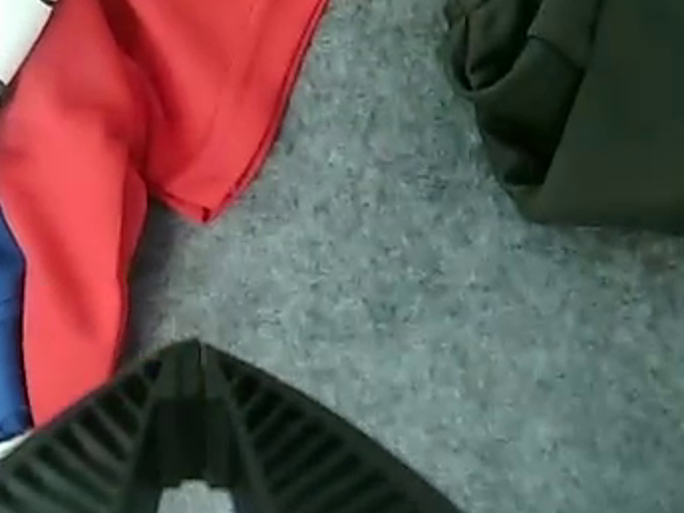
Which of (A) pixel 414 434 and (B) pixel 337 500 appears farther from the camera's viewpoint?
(A) pixel 414 434

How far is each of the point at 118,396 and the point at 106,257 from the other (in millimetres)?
112

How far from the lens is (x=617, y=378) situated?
253 mm

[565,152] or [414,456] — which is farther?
[414,456]

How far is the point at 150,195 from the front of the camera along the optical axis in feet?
0.830

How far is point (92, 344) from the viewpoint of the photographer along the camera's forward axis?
224 mm

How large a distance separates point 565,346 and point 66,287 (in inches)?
5.30

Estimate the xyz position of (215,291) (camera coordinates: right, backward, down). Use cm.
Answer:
(-3.6, -25.5, 1.0)

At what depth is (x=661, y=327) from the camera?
252 mm

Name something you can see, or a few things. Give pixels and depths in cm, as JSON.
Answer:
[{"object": "red shirt", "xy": [199, 38], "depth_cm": 23.9}]

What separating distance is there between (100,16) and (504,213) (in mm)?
122

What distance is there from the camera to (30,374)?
0.741 ft

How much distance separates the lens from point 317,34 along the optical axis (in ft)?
0.823

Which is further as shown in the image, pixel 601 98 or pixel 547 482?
pixel 547 482

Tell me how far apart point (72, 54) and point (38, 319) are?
69 millimetres

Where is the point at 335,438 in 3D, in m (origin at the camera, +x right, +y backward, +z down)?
(-0.001, -0.108, 0.022)

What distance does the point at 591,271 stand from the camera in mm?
252

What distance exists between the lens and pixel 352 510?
96 millimetres
